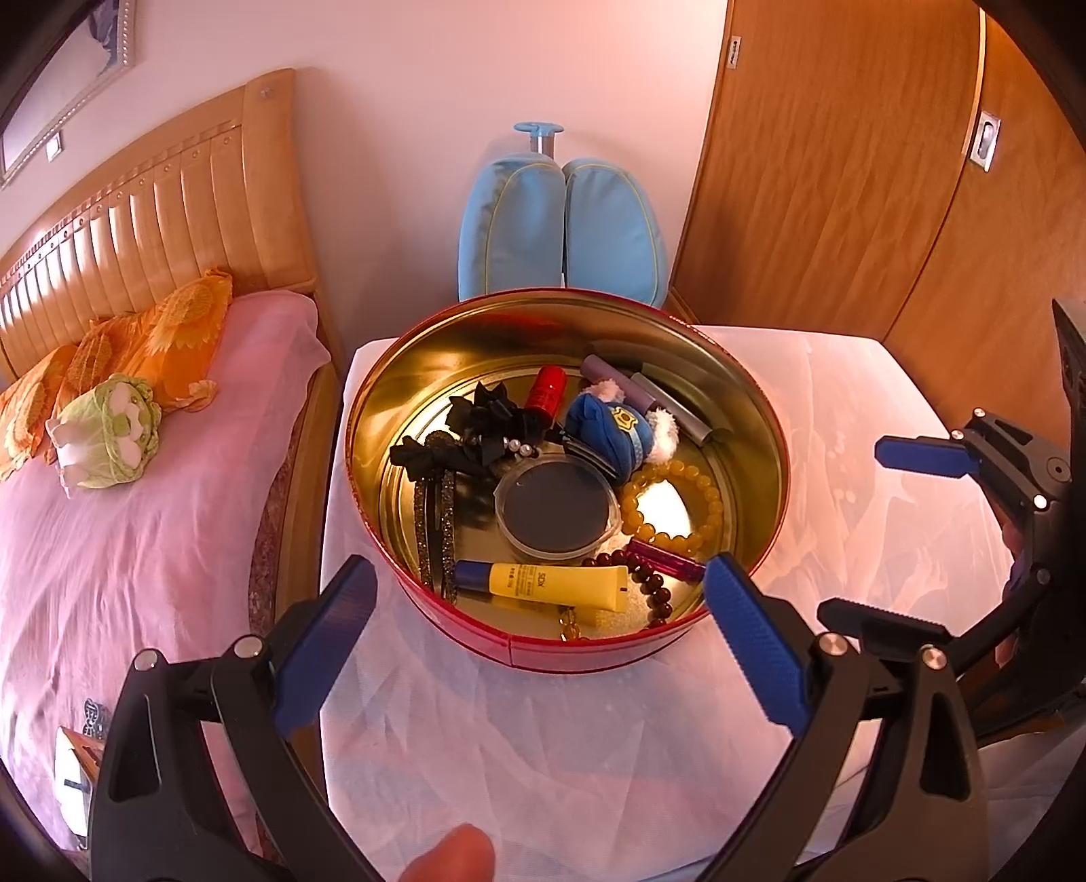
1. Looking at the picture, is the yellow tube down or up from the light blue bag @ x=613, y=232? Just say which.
Down.
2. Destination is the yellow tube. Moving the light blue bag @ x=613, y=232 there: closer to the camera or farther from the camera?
Closer.
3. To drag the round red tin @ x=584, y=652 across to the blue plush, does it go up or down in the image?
Up.
